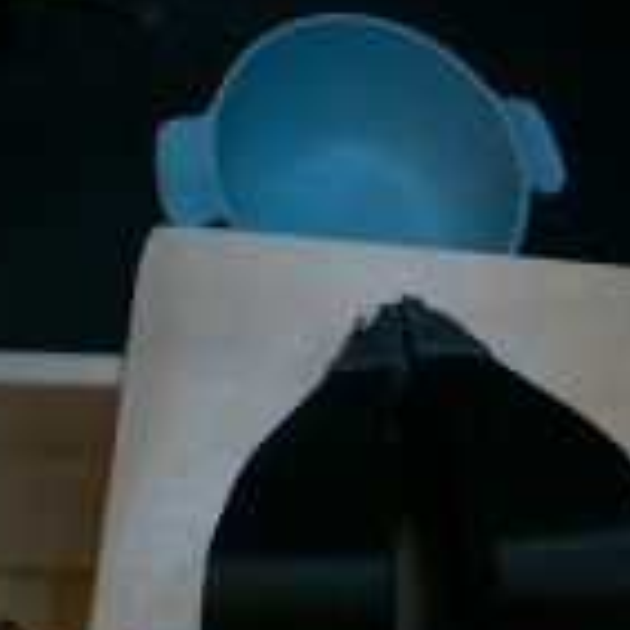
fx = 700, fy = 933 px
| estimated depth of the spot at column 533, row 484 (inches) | 3 |
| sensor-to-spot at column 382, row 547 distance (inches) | 3 |
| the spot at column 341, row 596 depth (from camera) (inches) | 3 |
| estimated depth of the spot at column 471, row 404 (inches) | 4 |
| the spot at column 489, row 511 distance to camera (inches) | 3 |
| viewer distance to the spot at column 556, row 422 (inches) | 4 |
